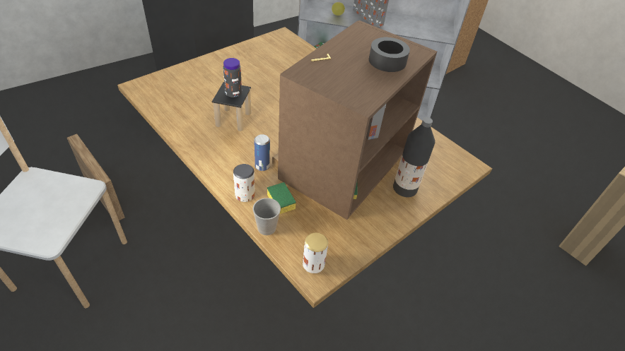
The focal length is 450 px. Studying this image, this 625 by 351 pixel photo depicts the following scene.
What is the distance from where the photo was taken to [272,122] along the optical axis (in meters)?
1.79

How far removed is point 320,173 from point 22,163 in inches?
59.93

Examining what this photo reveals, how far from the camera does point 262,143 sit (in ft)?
4.93

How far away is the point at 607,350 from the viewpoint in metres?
2.20

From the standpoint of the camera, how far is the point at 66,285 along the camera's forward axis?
2231 mm

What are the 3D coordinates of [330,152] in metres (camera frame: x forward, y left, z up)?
(1.329, -0.054, 0.069)

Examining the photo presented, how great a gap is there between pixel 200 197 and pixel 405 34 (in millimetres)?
1495

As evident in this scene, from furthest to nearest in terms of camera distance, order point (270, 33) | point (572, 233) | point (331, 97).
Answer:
point (572, 233) → point (270, 33) → point (331, 97)

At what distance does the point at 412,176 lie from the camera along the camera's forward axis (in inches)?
58.59

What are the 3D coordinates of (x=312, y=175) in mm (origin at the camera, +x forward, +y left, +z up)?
(1449, 1, 0)

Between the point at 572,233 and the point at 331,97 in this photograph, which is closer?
the point at 331,97

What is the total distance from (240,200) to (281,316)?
0.94 m

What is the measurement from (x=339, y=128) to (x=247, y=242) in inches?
55.24

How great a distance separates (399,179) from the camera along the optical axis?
1526 mm

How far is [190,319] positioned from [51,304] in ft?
2.20

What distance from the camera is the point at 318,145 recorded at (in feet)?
4.41

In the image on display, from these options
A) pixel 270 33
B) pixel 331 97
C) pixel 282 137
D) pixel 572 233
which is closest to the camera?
pixel 331 97

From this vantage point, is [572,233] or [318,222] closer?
[318,222]

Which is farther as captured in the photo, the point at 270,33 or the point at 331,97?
the point at 270,33

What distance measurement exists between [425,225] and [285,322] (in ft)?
3.35

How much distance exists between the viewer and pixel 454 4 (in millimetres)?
2496

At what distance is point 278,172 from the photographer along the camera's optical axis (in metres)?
1.55

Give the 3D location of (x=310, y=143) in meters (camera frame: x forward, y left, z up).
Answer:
(1.359, 0.005, 0.099)
